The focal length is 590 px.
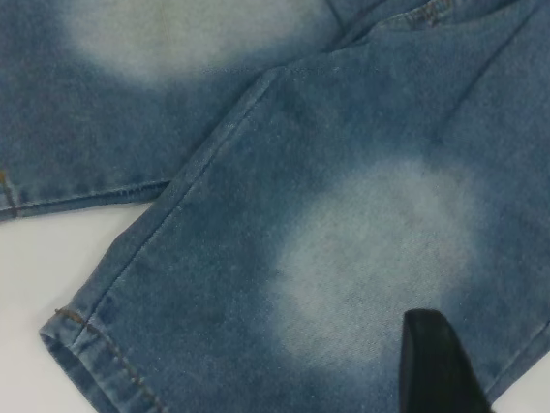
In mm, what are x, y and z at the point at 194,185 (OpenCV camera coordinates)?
(-48, -12, 357)

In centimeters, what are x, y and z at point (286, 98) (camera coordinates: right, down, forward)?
(0.7, -6.9, 38.0)

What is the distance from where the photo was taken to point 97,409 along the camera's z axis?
31.7 centimetres

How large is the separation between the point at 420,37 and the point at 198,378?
26.9 centimetres

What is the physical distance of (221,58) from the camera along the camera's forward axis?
0.388 metres

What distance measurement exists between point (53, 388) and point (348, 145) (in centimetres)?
22.1

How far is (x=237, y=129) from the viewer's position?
0.370 m

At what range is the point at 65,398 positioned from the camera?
1.039 feet

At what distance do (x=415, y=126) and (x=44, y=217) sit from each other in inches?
9.32

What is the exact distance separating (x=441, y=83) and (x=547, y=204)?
10.7cm

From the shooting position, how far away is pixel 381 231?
0.368 m

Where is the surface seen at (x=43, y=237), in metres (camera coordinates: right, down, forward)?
(-0.130, 0.017, 0.339)

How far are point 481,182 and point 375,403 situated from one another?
0.159 m

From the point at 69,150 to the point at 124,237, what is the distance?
0.062 metres

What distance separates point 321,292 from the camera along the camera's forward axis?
13.83 inches

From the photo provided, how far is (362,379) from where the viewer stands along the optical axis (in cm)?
34.1

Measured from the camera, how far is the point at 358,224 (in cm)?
36.7

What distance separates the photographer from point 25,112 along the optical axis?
35.8 centimetres
